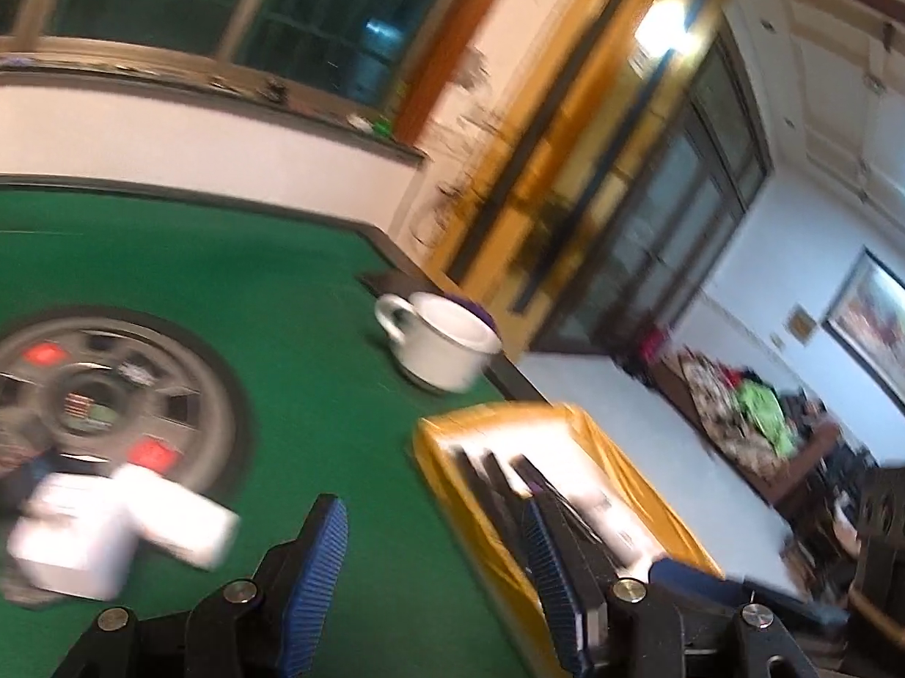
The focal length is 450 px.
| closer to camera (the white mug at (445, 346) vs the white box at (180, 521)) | The white box. |
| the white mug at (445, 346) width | 0.113 m. |
